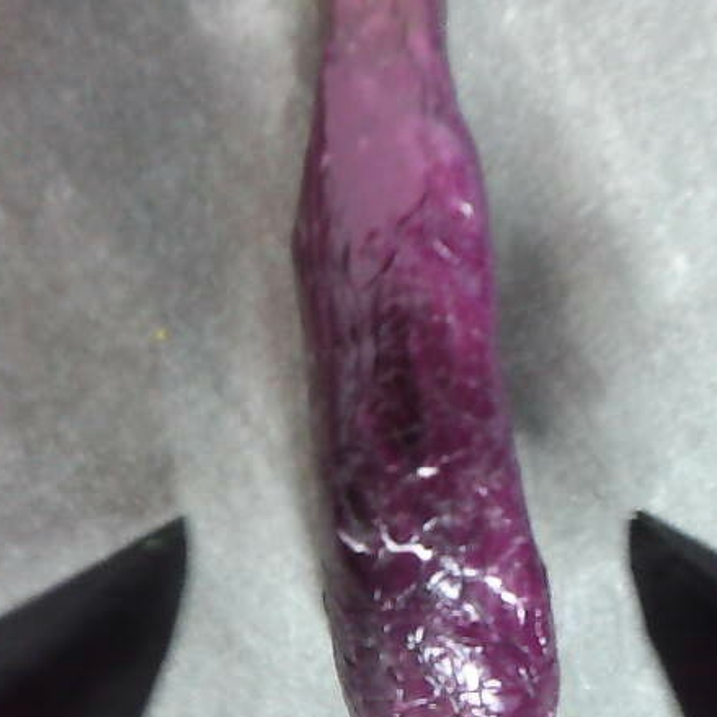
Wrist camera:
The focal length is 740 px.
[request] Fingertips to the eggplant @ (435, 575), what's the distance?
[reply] 15 mm
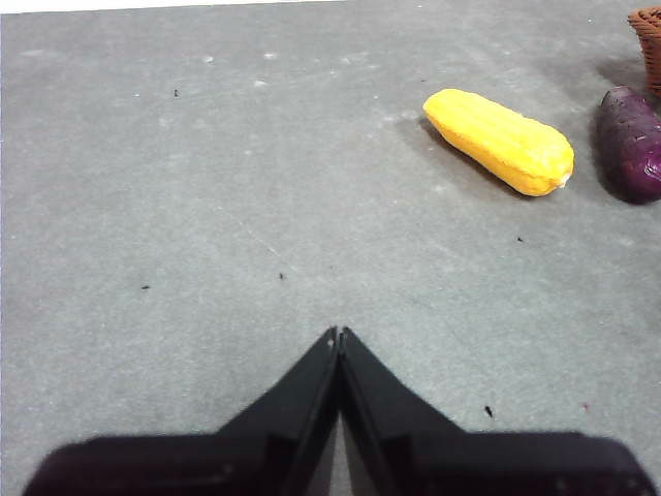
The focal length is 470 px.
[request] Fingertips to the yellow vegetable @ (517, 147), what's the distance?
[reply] 226 mm
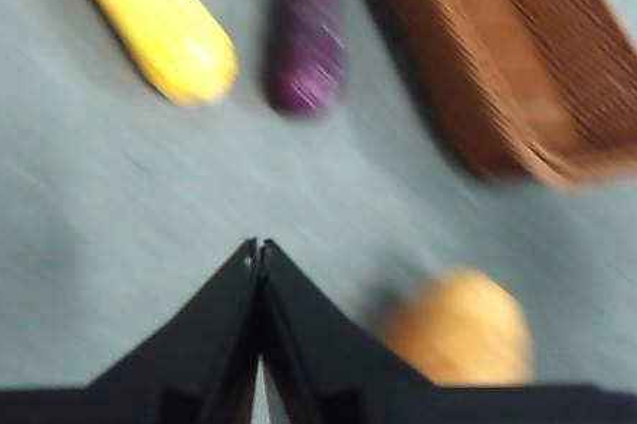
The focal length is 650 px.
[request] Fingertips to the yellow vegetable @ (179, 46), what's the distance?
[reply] 191 mm
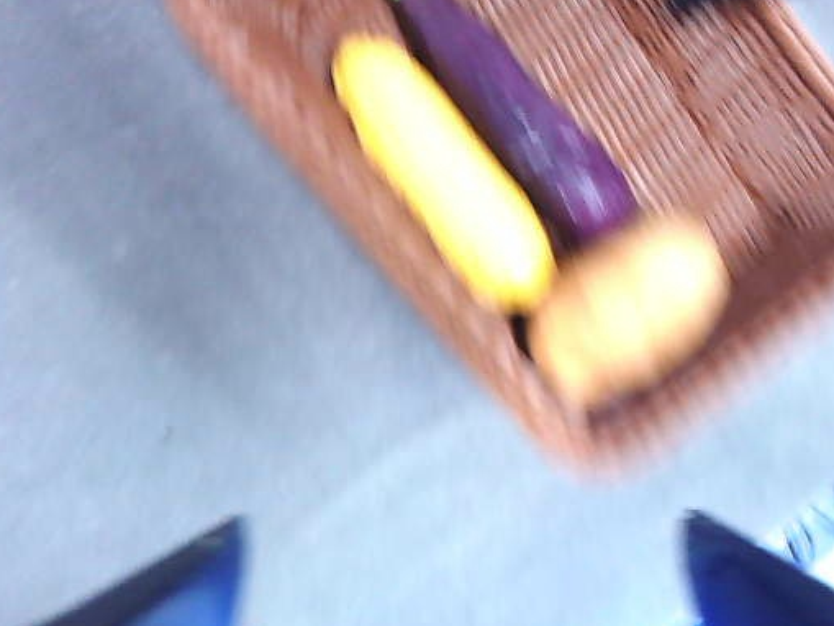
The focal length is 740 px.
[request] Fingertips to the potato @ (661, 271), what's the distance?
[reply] 216 mm
